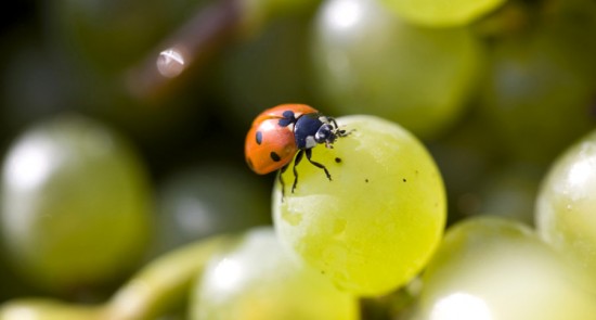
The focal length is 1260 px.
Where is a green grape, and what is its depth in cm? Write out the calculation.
Pixel: (364, 208)
Edge pixels: (321, 271), (414, 137)
Size in pixels = sqrt((414 - 321)^2 + (271 - 137)^2) = 163 px
True size: about 1.1 cm
Depth = focal length * true size / size in pixels = 1260 * 1.1 / 163 = 8.5 cm
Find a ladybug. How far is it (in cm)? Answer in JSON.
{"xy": [288, 139], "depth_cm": 10.0}
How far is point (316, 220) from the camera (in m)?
0.085
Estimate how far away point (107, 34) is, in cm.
12.4
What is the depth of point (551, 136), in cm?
10.7
